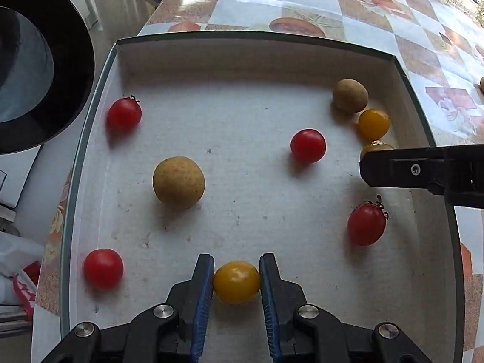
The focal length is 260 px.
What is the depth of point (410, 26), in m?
0.233
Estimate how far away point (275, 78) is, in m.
0.176
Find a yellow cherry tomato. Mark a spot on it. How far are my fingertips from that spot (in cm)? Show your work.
Where the fingertips would meet: at (236, 262), depth ≈ 13.1 cm
Yellow cherry tomato: at (237, 281), depth ≈ 11.0 cm
Forward = object depth − fingertip depth = 11.0 − 13.1 = -2.1 cm
Right of the fingertips ≈ 0.0 cm
Down from the fingertips ≈ 0.3 cm
Total distance = √(forward² + right² + down²) = √((-2.1)² + 0.0² + 0.3²) = 2.1 cm
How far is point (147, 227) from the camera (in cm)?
13.8
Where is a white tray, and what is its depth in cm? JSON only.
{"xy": [256, 72], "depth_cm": 17.6}
